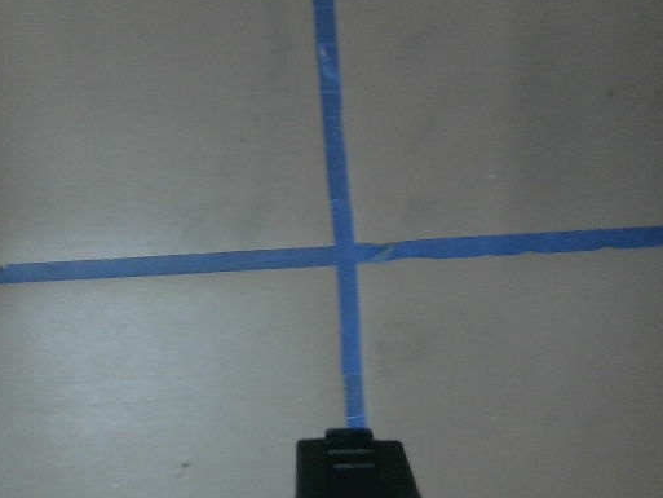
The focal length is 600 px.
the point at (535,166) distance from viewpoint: 28.6 cm
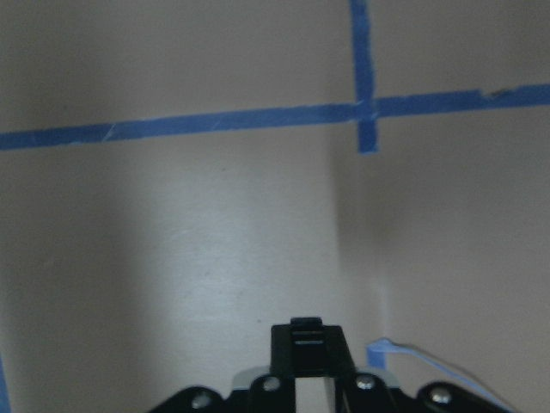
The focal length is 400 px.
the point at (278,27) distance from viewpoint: 20.1 cm
